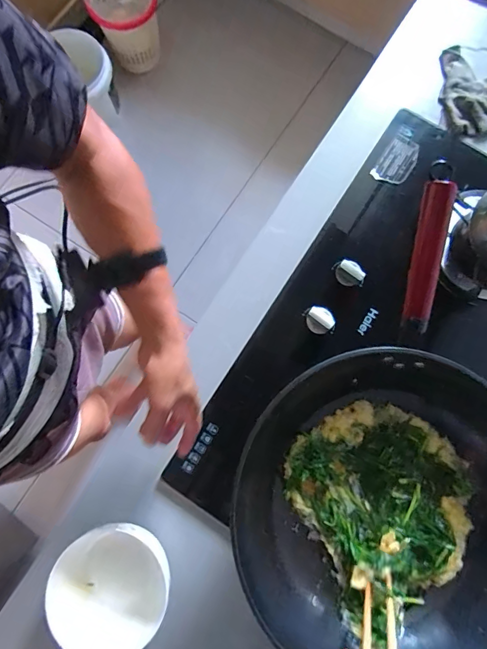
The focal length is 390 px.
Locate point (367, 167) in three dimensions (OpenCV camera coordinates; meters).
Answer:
(0.207, -0.264, 0.639)

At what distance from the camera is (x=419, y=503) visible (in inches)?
18.95

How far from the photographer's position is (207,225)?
5.764 feet

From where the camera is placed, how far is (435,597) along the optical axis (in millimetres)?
460

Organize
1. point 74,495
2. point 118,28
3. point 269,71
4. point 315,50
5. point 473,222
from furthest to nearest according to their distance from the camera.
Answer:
point 269,71
point 315,50
point 118,28
point 74,495
point 473,222

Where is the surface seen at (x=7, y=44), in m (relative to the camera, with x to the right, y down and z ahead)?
(-0.155, -0.185, 0.255)

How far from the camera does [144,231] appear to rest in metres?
0.404

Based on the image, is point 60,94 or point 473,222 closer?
point 60,94

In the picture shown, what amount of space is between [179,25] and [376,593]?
217.6 cm

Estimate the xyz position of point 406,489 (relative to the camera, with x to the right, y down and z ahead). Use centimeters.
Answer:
(20.3, 20.5, 48.7)

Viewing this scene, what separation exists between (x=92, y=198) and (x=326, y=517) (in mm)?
454

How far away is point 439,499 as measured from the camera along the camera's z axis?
0.481m

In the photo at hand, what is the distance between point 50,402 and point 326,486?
1.140ft

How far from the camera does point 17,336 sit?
0.338 m

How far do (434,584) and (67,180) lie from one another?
0.608 metres

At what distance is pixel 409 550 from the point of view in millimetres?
464

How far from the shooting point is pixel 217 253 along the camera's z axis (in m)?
1.746

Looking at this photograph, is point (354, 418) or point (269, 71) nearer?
point (354, 418)

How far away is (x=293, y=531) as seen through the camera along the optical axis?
484mm

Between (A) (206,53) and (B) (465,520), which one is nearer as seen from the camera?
(B) (465,520)

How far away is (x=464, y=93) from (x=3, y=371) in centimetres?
79.3

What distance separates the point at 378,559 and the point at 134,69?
5.251 feet

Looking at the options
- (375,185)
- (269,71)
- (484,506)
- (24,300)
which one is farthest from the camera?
(269,71)
